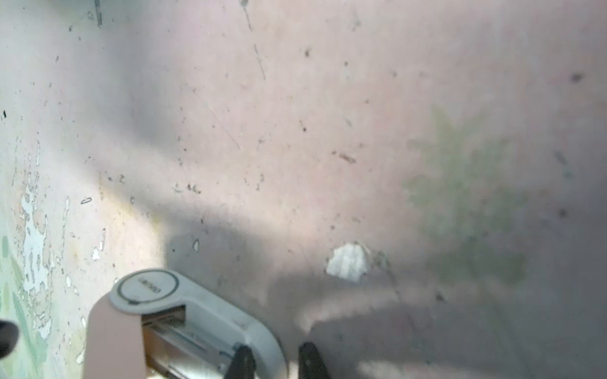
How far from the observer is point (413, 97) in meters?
0.073

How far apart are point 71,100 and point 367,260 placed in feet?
0.537

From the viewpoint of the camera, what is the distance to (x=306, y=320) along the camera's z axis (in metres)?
0.098

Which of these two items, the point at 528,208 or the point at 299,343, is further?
the point at 299,343

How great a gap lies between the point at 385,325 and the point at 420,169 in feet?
0.121

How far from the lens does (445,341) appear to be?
0.255 feet

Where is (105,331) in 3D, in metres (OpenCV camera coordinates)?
(-0.058, 0.039, 0.093)

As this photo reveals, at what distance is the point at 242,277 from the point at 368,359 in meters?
0.044

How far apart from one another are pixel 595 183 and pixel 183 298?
0.351 feet

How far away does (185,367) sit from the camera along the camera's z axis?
0.316ft

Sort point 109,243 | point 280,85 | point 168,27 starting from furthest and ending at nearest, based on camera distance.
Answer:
point 109,243
point 168,27
point 280,85

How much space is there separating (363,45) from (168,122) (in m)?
0.076

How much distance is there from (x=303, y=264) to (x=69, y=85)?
0.496 feet

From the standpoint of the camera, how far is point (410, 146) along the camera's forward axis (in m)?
0.075

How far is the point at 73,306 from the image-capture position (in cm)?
19.4

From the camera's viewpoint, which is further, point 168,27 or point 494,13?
point 168,27

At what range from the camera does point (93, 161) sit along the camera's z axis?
0.505 ft

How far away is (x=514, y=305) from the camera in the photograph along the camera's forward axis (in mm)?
70

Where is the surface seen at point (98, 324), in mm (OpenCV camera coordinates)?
(-61, 38, 95)

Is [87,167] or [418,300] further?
[87,167]

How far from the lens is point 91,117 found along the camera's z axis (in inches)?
5.84

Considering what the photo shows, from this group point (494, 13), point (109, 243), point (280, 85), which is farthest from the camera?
point (109, 243)

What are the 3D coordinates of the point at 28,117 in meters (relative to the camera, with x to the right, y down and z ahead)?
(-0.175, -0.043, 0.193)
